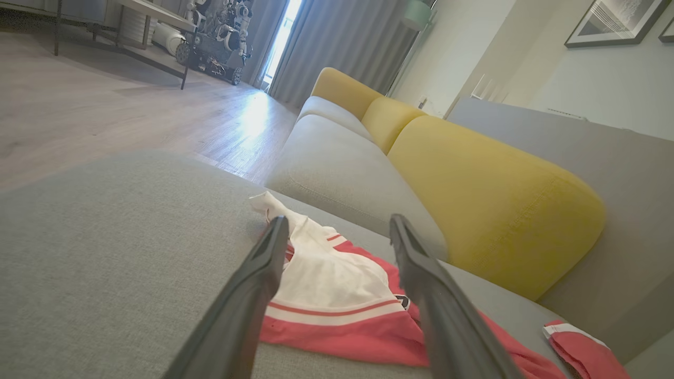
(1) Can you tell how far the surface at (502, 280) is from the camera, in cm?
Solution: 74.0
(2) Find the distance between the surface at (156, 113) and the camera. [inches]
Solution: 54.4
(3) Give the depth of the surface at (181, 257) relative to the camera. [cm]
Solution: 25.2
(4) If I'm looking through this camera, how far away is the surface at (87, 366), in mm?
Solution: 154
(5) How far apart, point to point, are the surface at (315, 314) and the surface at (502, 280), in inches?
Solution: 28.3
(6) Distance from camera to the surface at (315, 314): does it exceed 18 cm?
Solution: yes
